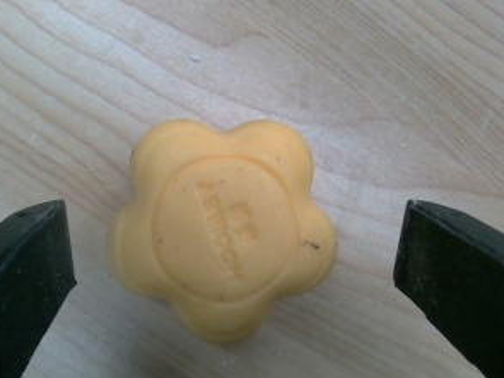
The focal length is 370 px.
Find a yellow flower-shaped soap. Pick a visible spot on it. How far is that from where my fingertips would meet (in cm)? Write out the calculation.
Where the fingertips would meet: at (242, 226), depth: about 11.2 cm
Yellow flower-shaped soap: at (222, 240), depth: about 9.5 cm
Ahead = object depth - fingertip depth = 9.5 - 11.2 = -1.7 cm
Right of the fingertips: about -0.6 cm
Down from the fingertips: about 0.2 cm
Straight-line distance = sqrt(ahead^2 + right^2 + down^2) = sqrt((-1.7)^2 + (-0.6)^2 + 0.2^2) = 1.8 cm
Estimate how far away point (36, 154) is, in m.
0.12
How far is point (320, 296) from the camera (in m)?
0.13
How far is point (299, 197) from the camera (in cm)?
10.0
